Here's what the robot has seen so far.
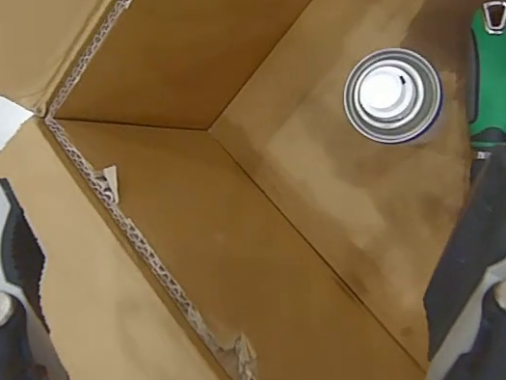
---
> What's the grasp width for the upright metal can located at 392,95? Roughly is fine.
Roughly 4 cm
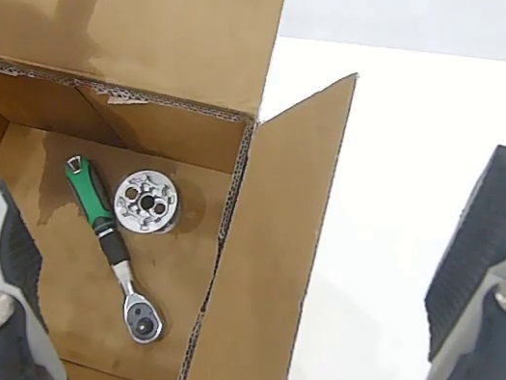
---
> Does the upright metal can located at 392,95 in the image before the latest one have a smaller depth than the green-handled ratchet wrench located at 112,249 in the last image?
Yes
